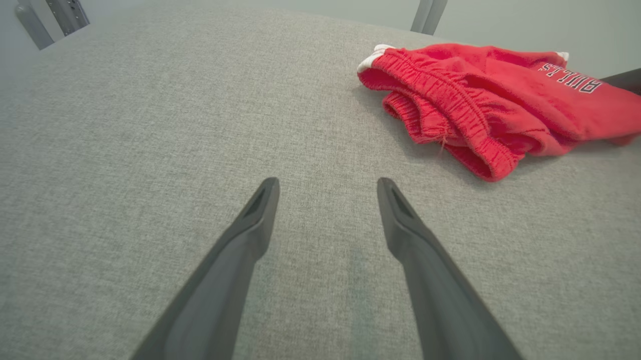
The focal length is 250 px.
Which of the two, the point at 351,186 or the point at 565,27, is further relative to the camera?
the point at 565,27

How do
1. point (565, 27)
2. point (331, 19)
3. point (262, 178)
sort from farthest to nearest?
point (565, 27) → point (331, 19) → point (262, 178)

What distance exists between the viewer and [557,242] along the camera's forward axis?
0.15m

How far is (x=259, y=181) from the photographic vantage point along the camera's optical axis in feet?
0.51

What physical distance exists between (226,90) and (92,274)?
0.15 meters

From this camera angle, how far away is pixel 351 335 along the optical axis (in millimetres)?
117

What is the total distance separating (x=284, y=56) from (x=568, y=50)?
2.799 feet

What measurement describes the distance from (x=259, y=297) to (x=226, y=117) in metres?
0.13

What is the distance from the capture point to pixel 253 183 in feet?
0.50

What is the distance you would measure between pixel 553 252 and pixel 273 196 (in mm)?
177

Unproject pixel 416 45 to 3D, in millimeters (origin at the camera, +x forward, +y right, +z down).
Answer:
(313, 122, -163)

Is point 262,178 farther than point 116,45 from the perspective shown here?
No

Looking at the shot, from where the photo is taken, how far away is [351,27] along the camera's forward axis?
33.1cm

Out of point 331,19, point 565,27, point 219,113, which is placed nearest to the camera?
point 219,113

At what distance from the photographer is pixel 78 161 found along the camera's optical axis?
5.93 inches

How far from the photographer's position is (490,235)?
150 millimetres

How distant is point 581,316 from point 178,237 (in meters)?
0.23

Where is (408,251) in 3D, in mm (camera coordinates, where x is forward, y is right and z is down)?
(75, 27, 25)

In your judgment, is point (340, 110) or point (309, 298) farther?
point (340, 110)

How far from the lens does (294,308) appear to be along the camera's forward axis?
0.12 meters

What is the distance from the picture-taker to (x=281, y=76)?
22.4cm

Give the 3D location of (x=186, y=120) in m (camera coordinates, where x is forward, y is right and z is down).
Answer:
(0.178, -0.100, -0.038)

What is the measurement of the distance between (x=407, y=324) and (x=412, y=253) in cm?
7.3
